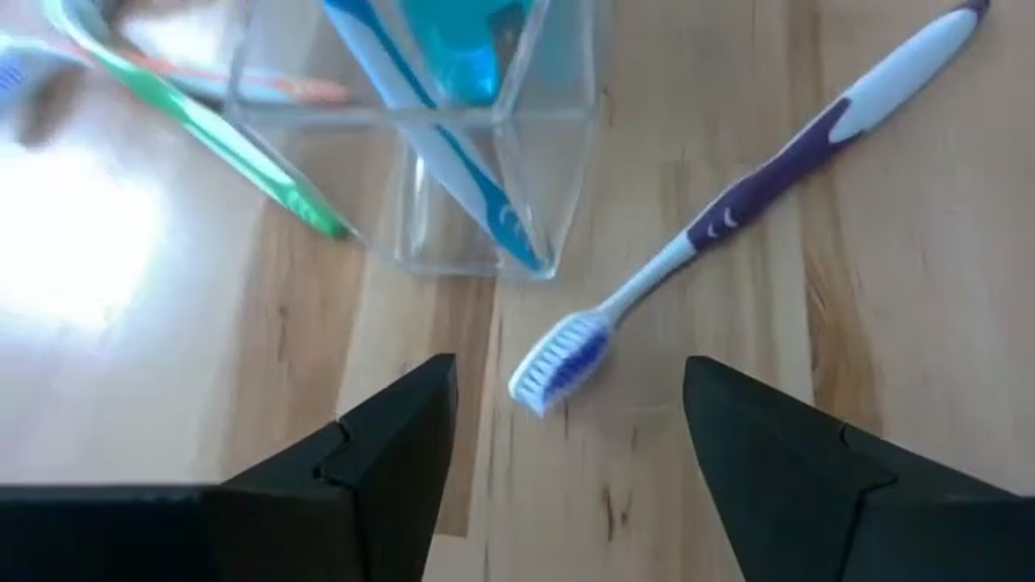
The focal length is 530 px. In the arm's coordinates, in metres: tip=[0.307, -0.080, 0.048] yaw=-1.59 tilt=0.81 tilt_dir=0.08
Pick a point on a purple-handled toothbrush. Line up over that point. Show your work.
Purple-handled toothbrush: pixel (736, 210)
Spot straight below the gripper: (573, 426)
Offset right in the picture ≈ 0.051 m
Offset up in the picture ≈ 0.059 m
Picture right, in the arm's axes = (cos(yaw), sin(yaw)) = (cos(-1.59), sin(-1.59)) = (-0.019, -1.000)
Picture up, in the arm's axes = (-sin(yaw), cos(yaw)) = (1.000, -0.019)
Move = offset right * picture right + offset up * picture up = 0.051 * (-0.019, -1.000) + 0.059 * (1.000, -0.019) = (0.058, -0.052) m
Target = tip + move = (0.307, -0.080) + (0.058, -0.052) = (0.365, -0.132) m
Length of the move = sqrt(0.058^2 + (-0.052)^2) = 0.078 m
Lined up before the move (within 0.02 m)? 0.078 >= 0.02, so no
